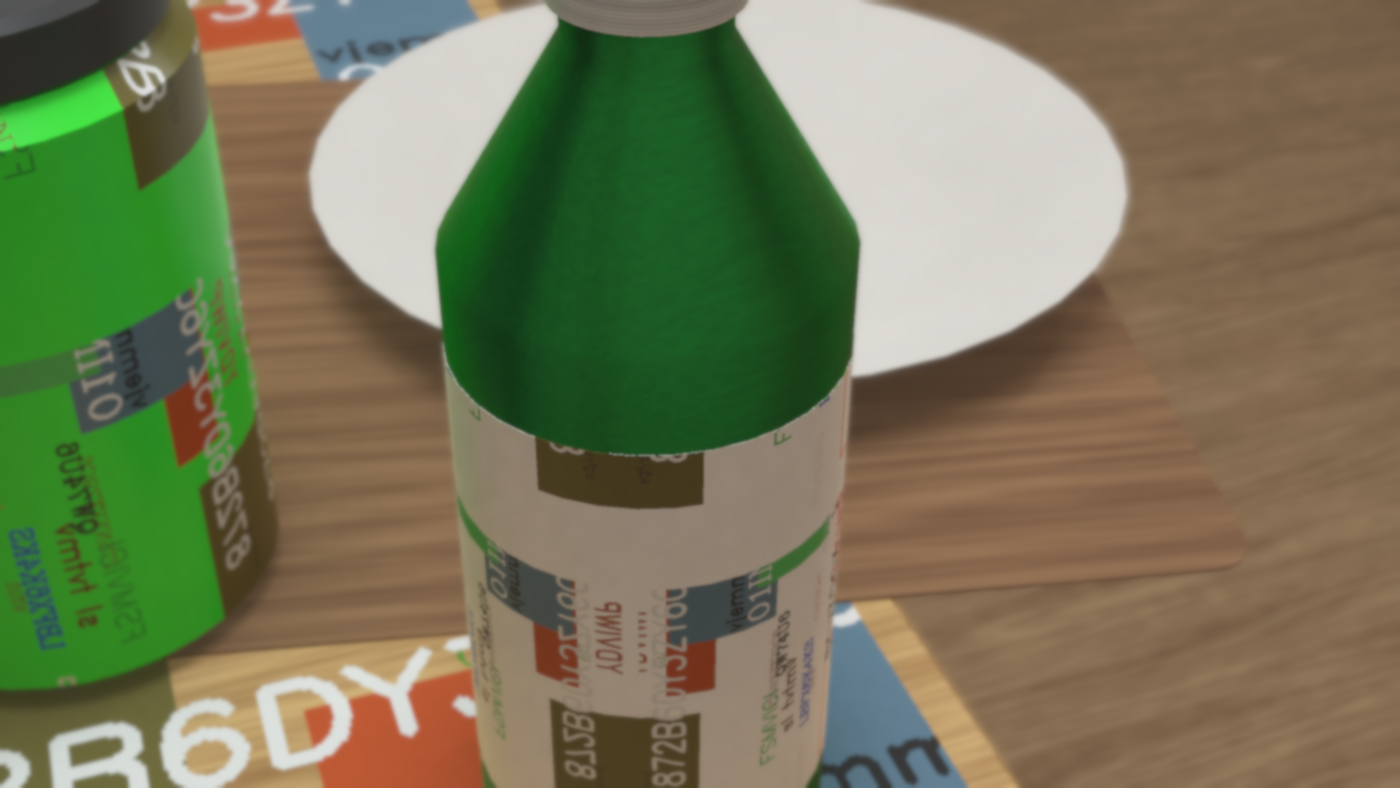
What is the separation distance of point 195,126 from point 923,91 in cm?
29.0

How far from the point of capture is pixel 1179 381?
5.289ft

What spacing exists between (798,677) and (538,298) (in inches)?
3.59

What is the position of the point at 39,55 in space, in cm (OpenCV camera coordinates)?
(-10.9, -5.6, 29.5)

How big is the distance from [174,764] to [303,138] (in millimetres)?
260

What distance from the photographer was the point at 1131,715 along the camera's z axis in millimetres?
1280

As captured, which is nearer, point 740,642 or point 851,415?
point 740,642

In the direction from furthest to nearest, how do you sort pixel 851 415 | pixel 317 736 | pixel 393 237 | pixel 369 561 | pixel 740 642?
pixel 393 237, pixel 851 415, pixel 369 561, pixel 317 736, pixel 740 642

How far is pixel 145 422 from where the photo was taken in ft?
1.112

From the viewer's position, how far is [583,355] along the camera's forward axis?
25.5 centimetres

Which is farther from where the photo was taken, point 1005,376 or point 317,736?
point 1005,376

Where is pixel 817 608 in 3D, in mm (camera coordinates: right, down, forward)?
(20, 37, 305)

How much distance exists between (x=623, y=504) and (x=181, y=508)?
0.125 meters

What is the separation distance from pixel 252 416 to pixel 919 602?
3.426ft

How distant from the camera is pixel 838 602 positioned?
1.292 ft

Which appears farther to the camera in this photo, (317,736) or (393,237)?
(393,237)

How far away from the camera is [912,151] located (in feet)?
1.802

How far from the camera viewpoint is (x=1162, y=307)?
1710mm

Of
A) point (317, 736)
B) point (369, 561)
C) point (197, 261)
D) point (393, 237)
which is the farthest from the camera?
point (393, 237)

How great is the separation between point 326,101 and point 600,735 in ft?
1.109

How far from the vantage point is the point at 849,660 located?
38.0 cm

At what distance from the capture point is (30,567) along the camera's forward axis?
34.3 cm

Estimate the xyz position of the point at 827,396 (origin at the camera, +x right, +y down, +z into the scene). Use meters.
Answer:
(0.020, 0.000, 0.277)
